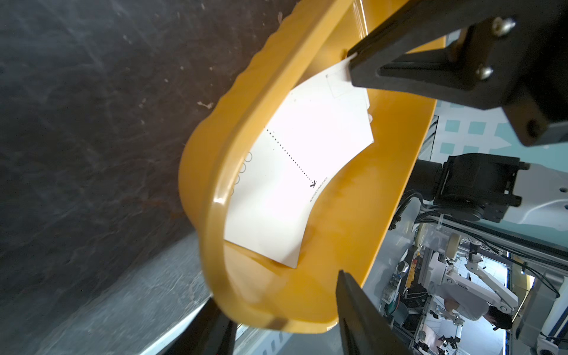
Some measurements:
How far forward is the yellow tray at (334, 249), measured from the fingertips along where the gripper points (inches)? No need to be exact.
2

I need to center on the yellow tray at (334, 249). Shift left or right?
right

